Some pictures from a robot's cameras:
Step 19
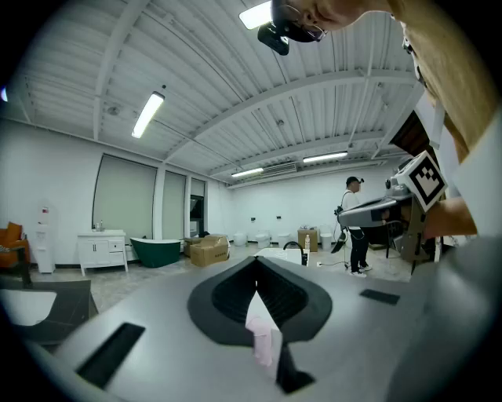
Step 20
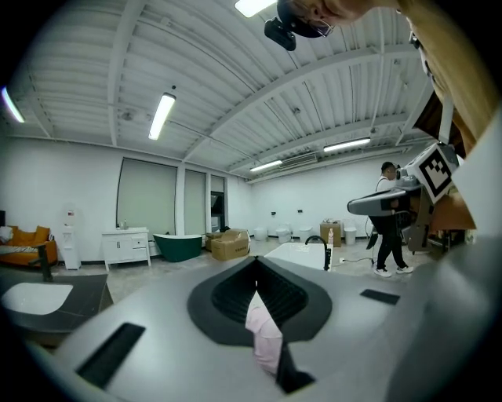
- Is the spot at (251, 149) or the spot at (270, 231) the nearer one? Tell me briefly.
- The spot at (251, 149) sits closer.
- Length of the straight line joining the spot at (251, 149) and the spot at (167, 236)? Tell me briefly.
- Roughly 3.2 meters in a straight line.
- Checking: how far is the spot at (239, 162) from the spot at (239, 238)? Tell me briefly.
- 2.6 meters or so.
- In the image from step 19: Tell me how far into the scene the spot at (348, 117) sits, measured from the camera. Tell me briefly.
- The depth is 1.7 meters.
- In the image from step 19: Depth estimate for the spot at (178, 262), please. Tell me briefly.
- Maybe 2.5 meters.
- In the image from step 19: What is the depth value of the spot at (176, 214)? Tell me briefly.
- The camera is 3.3 meters from the spot at (176, 214).
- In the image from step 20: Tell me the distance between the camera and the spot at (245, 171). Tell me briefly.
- The camera is 4.8 meters from the spot at (245, 171).
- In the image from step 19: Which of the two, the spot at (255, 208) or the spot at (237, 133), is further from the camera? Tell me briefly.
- the spot at (255, 208)
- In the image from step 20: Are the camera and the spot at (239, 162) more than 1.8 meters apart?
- yes
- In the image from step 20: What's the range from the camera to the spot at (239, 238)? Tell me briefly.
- Depth: 2.8 meters.
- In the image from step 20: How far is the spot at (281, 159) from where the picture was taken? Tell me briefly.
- I'd say 3.9 meters.
